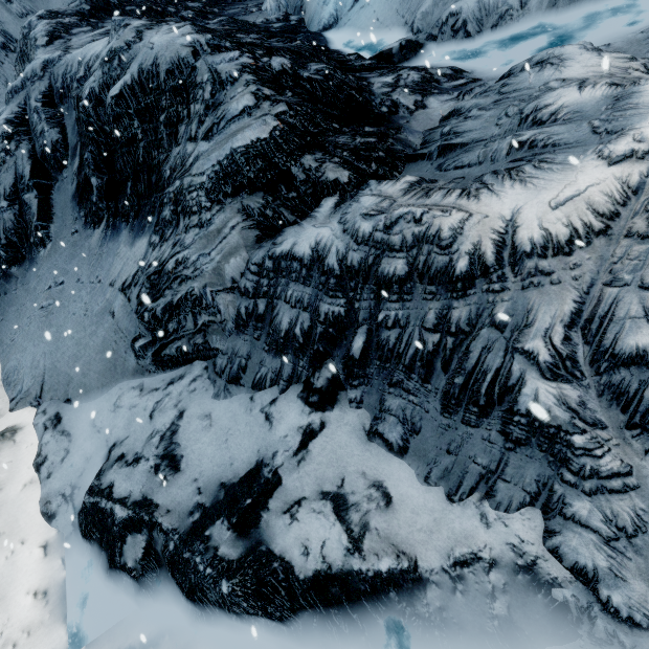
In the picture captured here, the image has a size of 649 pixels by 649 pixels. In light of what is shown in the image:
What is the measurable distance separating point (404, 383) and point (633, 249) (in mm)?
2167

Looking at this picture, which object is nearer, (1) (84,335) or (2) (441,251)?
(2) (441,251)

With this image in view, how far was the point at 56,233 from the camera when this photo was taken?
7.26m

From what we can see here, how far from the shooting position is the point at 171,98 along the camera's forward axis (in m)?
5.48

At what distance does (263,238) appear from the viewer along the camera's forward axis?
4617mm

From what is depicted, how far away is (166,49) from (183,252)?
3.64 m

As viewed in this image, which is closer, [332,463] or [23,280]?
[332,463]

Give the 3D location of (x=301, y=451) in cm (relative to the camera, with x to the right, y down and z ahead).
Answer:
(-25, 138, 365)

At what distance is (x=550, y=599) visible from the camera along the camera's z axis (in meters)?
2.60

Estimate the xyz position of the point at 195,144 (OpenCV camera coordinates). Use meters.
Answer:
(-2.02, -2.79, 5.19)

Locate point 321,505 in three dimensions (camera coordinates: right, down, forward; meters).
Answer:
(-0.03, 1.76, 3.27)

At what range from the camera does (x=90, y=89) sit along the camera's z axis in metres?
6.43

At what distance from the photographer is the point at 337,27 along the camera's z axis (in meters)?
9.83

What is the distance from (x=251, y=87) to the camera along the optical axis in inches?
193

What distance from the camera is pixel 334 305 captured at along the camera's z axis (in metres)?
3.72

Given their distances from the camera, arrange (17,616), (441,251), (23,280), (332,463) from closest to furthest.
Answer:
(441,251)
(332,463)
(17,616)
(23,280)

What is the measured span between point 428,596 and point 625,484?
179 centimetres

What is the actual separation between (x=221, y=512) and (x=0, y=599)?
3272mm

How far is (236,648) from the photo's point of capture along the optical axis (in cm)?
337

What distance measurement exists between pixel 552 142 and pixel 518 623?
14.2 feet

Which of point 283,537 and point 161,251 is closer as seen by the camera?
point 283,537

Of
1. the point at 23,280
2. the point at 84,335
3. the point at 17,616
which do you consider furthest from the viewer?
the point at 23,280

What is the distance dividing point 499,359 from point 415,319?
0.82m
